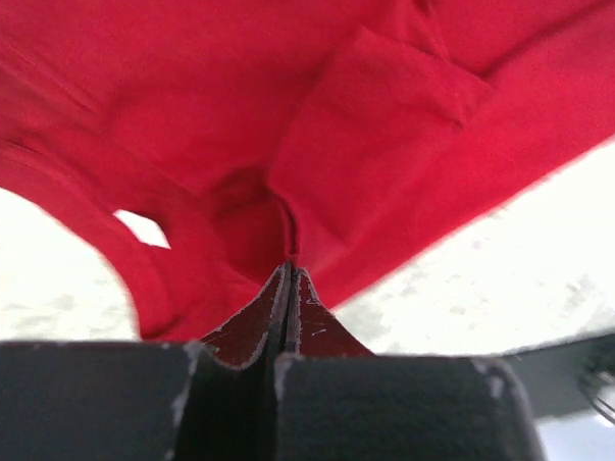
### What's the depth to the spot at pixel x=96, y=439?
A: 0.044 m
B: 0.029 m
C: 0.067 m
B

### Which is closer: the spot at pixel x=536, y=218, the spot at pixel x=197, y=224?
A: the spot at pixel x=197, y=224
B: the spot at pixel x=536, y=218
A

### Camera distance of the spot at pixel x=143, y=118?
A: 0.455 m
B: 0.216 m
C: 0.957 m
D: 2.015 m
B

### How far away does the spot at pixel x=191, y=190 sit from the point where this was shot?
A: 0.222 m
B: 0.107 m
A

### The spot at pixel x=610, y=32 is how far from the camera?
A: 0.131 m
B: 0.283 m
C: 0.061 m
B

